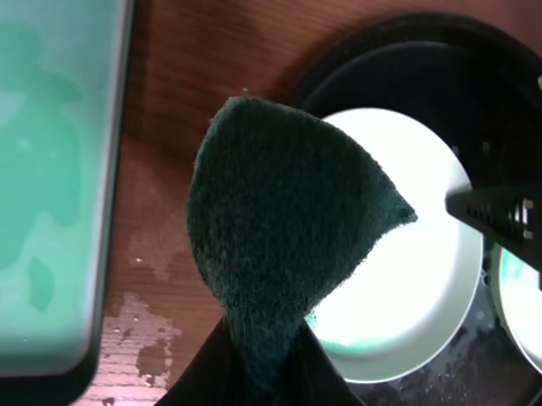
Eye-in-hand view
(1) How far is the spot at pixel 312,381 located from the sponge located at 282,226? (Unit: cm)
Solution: approx 3.0 cm
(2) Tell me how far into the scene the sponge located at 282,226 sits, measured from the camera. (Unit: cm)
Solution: 7.7 cm, roughly.
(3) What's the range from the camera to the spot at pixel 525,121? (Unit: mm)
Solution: About 333 mm.
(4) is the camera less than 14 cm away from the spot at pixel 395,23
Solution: No.
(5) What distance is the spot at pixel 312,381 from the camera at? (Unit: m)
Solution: The spot at pixel 312,381 sits about 0.061 m away.
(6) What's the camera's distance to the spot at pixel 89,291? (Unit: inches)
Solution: Around 8.2 in.
